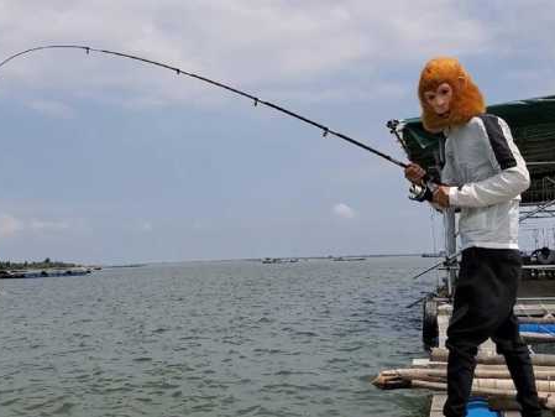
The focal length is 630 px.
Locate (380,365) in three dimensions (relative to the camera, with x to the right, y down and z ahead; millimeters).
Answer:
(2119, 3249, 13135)

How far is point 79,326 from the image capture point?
2576cm

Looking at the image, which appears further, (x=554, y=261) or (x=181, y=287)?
(x=181, y=287)

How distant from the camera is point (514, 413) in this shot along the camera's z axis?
5.42m

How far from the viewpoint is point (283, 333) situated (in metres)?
19.9

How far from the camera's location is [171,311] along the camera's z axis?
1259 inches

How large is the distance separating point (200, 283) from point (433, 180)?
70.4 m

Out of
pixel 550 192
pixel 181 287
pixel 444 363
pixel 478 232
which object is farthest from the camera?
pixel 181 287

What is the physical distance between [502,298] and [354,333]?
1481cm

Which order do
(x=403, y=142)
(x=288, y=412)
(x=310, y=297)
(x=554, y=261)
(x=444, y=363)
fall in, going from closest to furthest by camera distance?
(x=444, y=363)
(x=288, y=412)
(x=403, y=142)
(x=554, y=261)
(x=310, y=297)

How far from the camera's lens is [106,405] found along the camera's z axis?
11.0m

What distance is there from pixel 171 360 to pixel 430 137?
817 centimetres

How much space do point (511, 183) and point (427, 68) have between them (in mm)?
960

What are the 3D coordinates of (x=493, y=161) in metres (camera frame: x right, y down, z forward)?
(1.37, -0.30, 4.05)

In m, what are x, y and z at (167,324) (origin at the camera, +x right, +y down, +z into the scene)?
(-4.30, 4.54, 24.51)

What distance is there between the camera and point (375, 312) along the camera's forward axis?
25.2 meters

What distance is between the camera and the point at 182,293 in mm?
51169

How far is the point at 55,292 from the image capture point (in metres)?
61.8

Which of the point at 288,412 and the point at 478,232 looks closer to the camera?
the point at 478,232

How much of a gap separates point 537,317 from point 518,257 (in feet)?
28.2

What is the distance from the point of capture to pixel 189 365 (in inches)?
577

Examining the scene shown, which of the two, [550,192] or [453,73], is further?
[550,192]

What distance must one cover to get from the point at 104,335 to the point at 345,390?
13.0 meters
